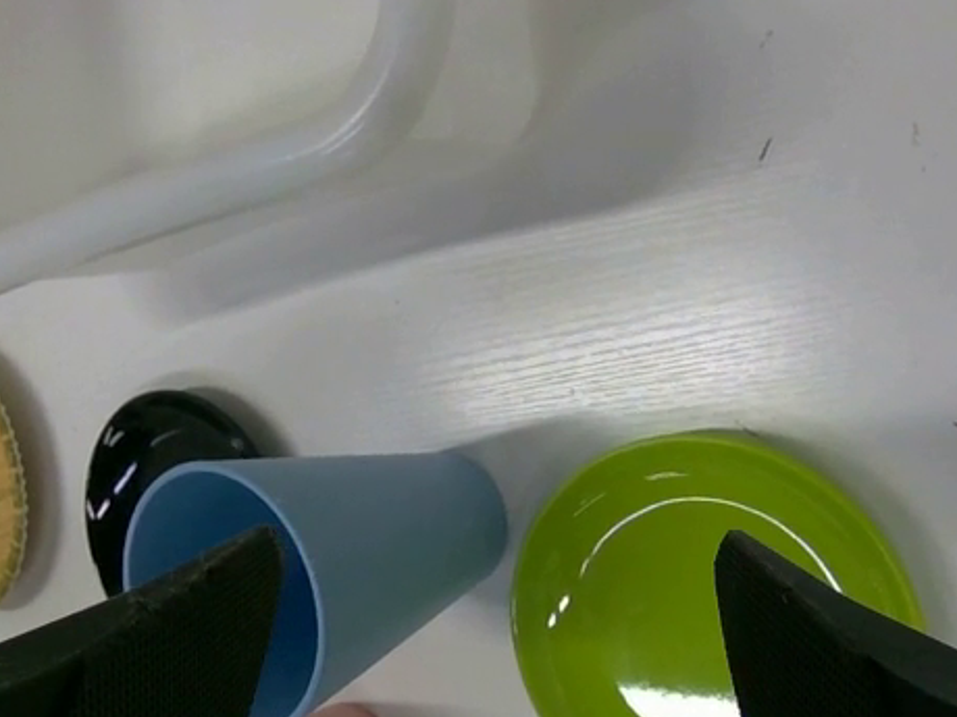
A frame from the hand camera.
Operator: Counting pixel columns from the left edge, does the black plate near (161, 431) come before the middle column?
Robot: yes
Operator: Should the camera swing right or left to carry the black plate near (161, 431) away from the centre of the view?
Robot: right
